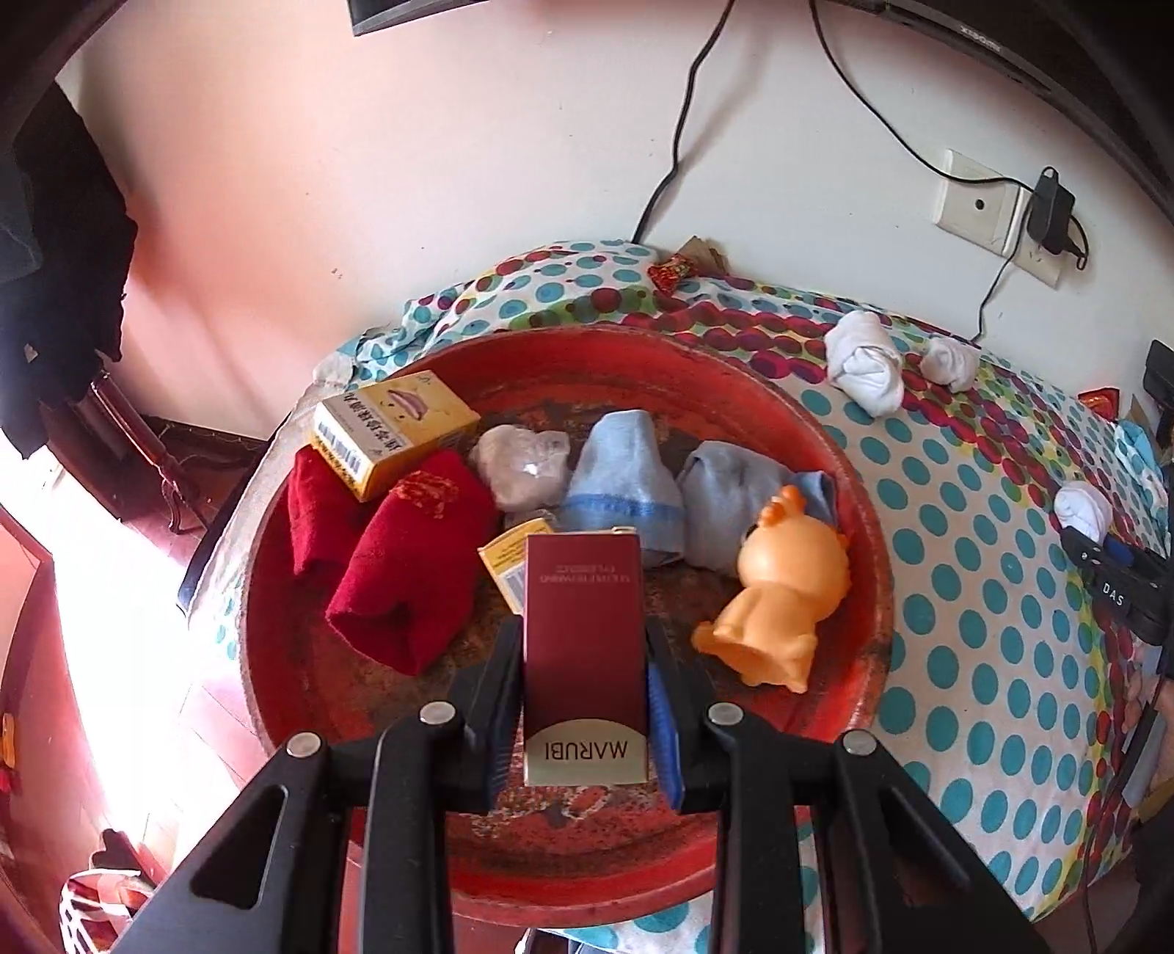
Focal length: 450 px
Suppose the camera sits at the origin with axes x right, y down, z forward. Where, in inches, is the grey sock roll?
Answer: (-1.1, -0.8, 8.4)
